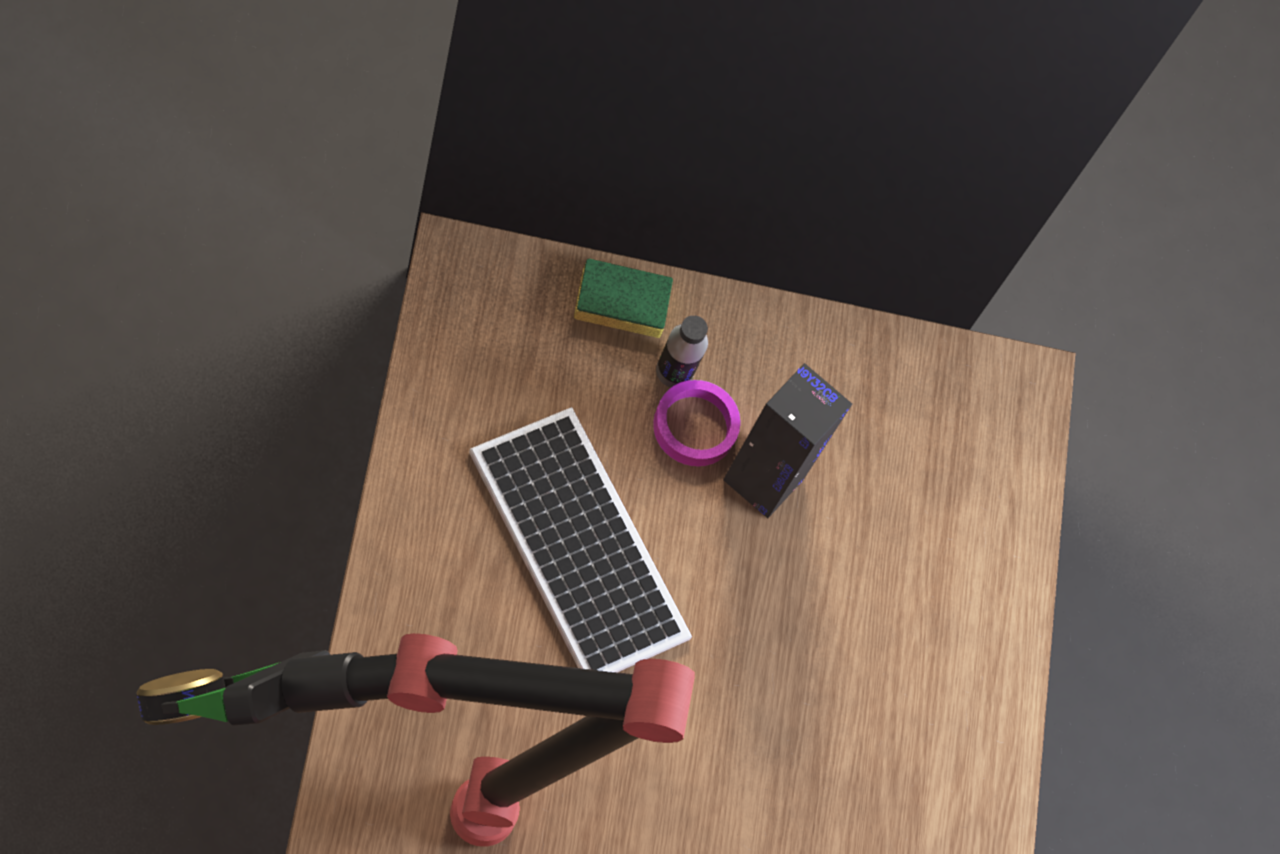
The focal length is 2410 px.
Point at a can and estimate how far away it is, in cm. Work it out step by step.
Pixel: (175, 692)
Edge pixels: (139, 705), (219, 689)
Apparent size = √((219 - 139)² + (705 - 689)²) = 82 px
Physical size ≈ 7.7 cm
Distance from the camera = focal length · physical size / apparent size = 2410 · 7.7 / 82 = 226.3 cm
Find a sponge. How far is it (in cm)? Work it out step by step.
Pixel: (623, 298)
Edge pixels: (579, 288), (667, 308)
Apparent size = √((667 - 579)² + (308 - 288)²) = 90 px
Physical size ≈ 10.6 cm
Distance from the camera = focal length · physical size / apparent size = 2410 · 10.6 / 90 = 283.8 cm
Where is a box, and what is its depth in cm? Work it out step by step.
Pixel: (786, 440)
Edge pixels: (756, 421), (815, 459)
Apparent size = √((815 - 756)² + (459 - 421)²) = 70 px
Physical size ≈ 7.7 cm
Distance from the camera = focal length · physical size / apparent size = 2410 · 7.7 / 70 = 265.1 cm
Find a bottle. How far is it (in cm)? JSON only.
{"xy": [683, 351], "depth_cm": 272.7}
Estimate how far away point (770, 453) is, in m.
2.646
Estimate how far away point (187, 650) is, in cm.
339.4
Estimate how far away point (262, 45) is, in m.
3.784
